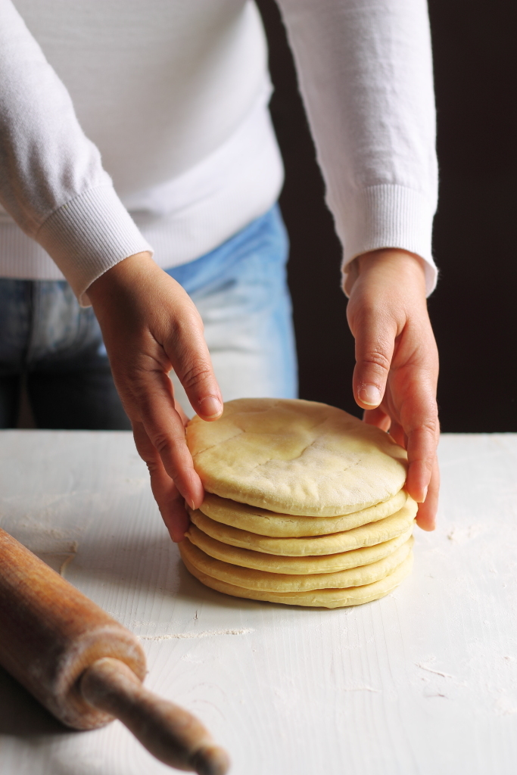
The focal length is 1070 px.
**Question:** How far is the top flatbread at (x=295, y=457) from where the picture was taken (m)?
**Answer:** 0.739 m.

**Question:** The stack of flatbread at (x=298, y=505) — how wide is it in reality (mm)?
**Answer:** 155 mm.

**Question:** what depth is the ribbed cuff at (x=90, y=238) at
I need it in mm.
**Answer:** 738 mm.

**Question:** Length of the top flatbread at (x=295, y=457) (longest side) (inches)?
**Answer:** 6.0 in.

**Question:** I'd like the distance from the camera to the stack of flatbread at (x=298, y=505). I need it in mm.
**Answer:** 687 mm.

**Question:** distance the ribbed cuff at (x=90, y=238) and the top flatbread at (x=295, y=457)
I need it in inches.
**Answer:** 8.1 in.

